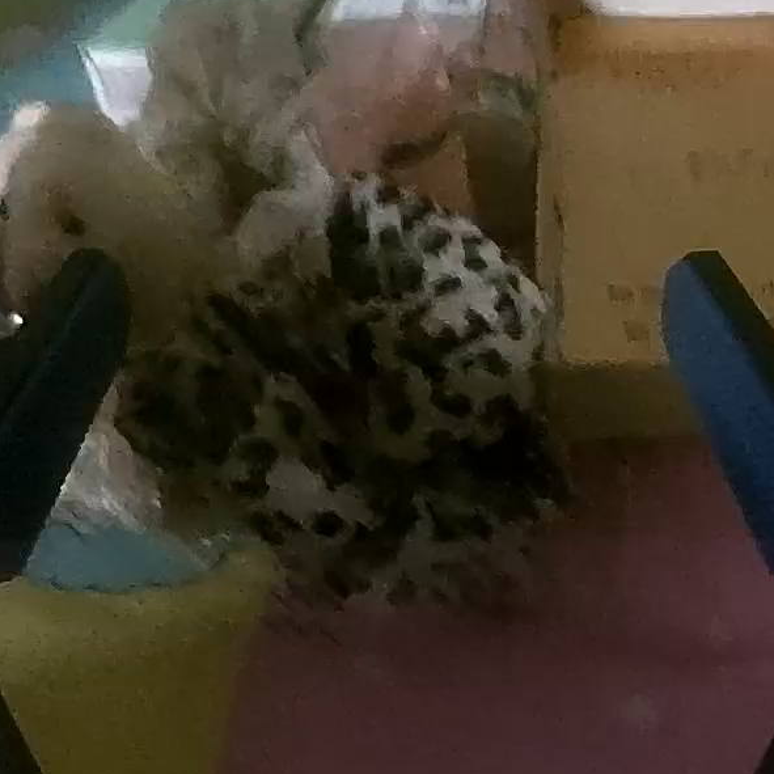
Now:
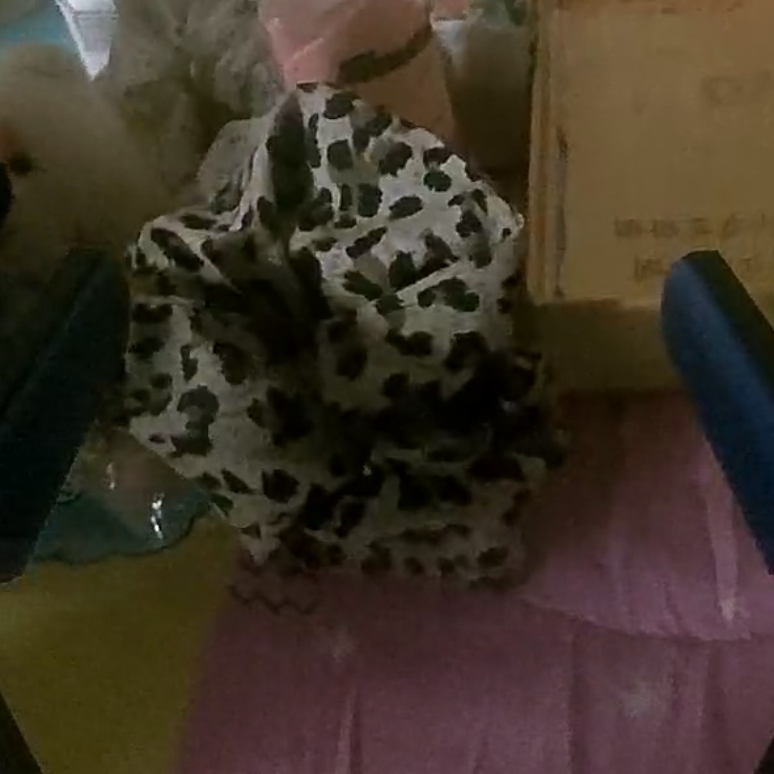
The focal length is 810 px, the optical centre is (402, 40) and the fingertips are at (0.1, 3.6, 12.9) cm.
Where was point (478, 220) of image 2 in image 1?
[511, 299]
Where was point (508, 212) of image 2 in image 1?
[536, 291]
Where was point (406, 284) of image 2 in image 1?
[449, 353]
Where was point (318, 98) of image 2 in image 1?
[369, 186]
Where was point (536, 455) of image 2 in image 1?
[548, 496]
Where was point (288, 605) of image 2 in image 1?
[318, 632]
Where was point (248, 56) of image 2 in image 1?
[282, 130]
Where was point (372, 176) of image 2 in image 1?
[416, 256]
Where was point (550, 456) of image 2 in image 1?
[560, 498]
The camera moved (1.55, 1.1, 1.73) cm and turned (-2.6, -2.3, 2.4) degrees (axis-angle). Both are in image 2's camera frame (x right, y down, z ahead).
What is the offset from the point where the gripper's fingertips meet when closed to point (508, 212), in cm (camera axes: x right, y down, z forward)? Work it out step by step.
In image 1: (536, 291)
Lens distortion: too large to triangulate
Depth by eye ≈ 12.2 cm
Right of the camera = (x - centre x) * depth / focal length = (508 - 402) * 12.2 / 810 = 1.6 cm
Down from the camera = (y - centre y) * depth / focal length = (212 - 40) * 12.2 / 810 = 2.6 cm
From the fingertips = (right, down, depth) - fingertips = (1.6, 2.6, 12.2) - (0.1, 3.6, 12.9) = (1.5, -1.0, -0.7) cm
Between the fingers? maybe
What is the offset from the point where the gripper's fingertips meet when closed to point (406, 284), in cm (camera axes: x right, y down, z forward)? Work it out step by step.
In image 1: (449, 353)
Lens distortion: noticeable, but triangulation still works here
Corrected for the turn = (449, 353) rotated by (2.6, 2.3, -2.4) degrees = (493, 310)
Parallax in x = 493 - 406 = 87 px
Pixels from centre = 493 - 402 = 91 px
Depth = (focal length * move right - pixels from centre * move ahead) / parallax = (810 * 1.55 - 91 * 1.73) / 87 = (1255.5 - 157.43) / 87 = 1098.07 / 87 = 12.6 cm
Right of the camera = (x - centre x) * depth / focal length = (406 - 402) * 12.6 / 810 = 0.1 cm
Down from the camera = (y - centre y) * depth / focal length = (284 - 40) * 12.6 / 810 = 3.8 cm
From the fingertips = (right, down, depth) - fingertips = (0.1, 3.8, 12.6) - (0.1, 3.6, 12.9) = (0.0, 0.2, -0.3) cm
Between the fingers? yes
